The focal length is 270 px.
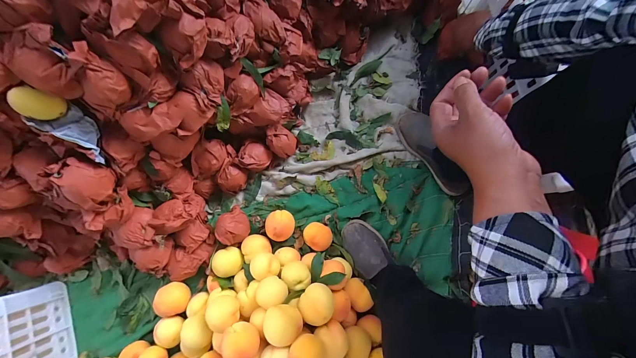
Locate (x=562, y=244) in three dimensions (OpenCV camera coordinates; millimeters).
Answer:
(175, 47, 194)

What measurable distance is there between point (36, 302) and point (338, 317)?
0.737 metres

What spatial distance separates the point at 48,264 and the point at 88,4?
2.119 feet

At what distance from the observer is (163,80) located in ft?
1.619

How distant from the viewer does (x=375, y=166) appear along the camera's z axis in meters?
0.724

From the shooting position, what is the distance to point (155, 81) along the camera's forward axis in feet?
1.585

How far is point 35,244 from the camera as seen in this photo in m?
0.648

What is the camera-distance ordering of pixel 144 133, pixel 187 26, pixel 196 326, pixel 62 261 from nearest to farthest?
pixel 187 26 → pixel 144 133 → pixel 196 326 → pixel 62 261

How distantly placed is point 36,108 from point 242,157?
367 mm

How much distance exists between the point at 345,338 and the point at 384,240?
0.800 ft

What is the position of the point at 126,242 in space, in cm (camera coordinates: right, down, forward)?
(-42.4, 14.0, 59.9)

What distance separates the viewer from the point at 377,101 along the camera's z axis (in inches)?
29.53

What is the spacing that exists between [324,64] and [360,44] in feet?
0.384

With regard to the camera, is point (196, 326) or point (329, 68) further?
point (329, 68)

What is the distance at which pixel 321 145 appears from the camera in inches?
29.25

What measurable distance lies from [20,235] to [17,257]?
0.142m

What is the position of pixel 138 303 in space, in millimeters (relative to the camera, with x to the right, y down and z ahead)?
(-473, 329, 712)

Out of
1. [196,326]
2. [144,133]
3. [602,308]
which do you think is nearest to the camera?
[602,308]

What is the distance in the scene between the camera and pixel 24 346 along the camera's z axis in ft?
2.015

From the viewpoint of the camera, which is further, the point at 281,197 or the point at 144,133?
the point at 281,197

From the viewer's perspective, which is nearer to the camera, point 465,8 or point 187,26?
point 187,26

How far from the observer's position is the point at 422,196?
0.702 m

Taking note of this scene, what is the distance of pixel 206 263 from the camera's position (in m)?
0.686
